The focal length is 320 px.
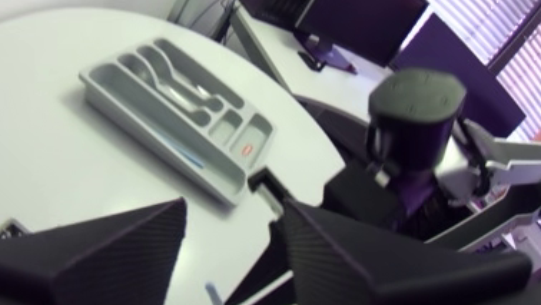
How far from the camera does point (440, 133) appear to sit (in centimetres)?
18.8

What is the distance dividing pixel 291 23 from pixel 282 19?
5.9 centimetres

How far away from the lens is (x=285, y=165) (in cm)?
73.0

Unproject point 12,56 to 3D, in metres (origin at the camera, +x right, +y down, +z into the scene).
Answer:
(-0.498, -0.179, 0.461)

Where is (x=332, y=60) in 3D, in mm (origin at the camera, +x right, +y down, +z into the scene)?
(296, -426, 1464)

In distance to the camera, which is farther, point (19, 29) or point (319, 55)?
point (319, 55)

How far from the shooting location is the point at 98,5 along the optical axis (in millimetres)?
813

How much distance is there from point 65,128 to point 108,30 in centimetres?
35.2

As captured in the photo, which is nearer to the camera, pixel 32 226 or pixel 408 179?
pixel 408 179

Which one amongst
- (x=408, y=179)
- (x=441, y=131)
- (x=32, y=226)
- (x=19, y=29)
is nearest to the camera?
(x=441, y=131)

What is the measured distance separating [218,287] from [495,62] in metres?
2.59

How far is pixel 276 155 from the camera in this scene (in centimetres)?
74.0

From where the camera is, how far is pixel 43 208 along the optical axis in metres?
0.35

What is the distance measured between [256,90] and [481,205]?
4.645 feet

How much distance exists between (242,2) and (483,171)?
1322mm

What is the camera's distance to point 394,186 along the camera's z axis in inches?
9.09

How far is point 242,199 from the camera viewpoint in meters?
0.59

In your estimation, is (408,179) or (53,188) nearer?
(408,179)

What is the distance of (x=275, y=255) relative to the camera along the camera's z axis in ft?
0.70

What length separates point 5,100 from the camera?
0.40 metres

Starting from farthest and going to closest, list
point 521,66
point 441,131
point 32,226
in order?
point 521,66, point 32,226, point 441,131

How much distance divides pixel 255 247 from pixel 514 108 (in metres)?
1.89

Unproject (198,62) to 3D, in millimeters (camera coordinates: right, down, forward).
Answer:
(-165, -206, 711)
